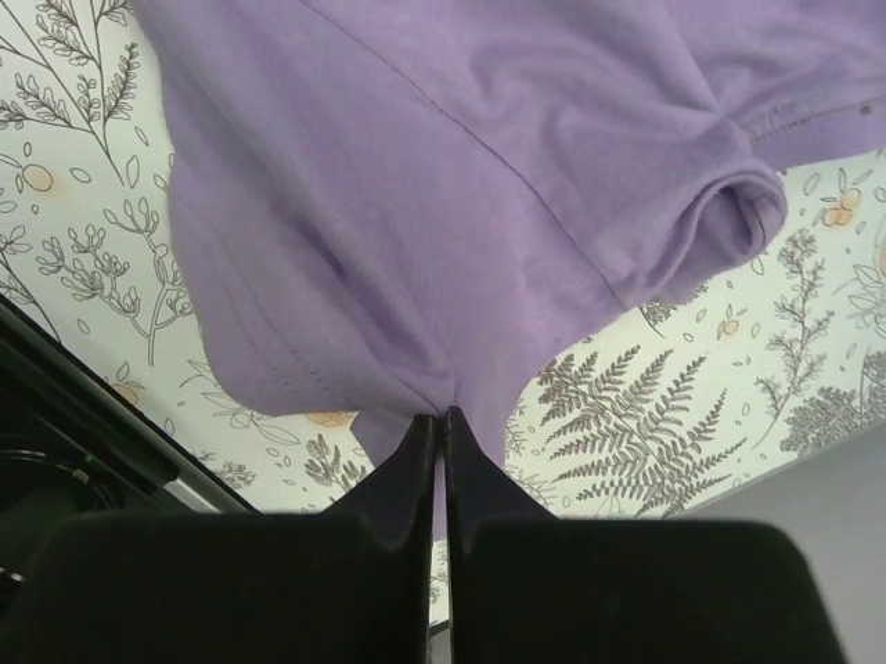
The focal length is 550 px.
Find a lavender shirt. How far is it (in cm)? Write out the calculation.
Pixel: (425, 192)
Edge pixels: (172, 231), (777, 231)
Size in pixels = 777 − 172 = 605 px
Physical size ≈ 22.4 cm
Depth = focal length × physical size ÷ size in pixels = 550 × 22.4 ÷ 605 = 20.4 cm
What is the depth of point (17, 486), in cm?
21.2
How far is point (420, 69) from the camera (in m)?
0.177
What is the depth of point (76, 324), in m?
0.213
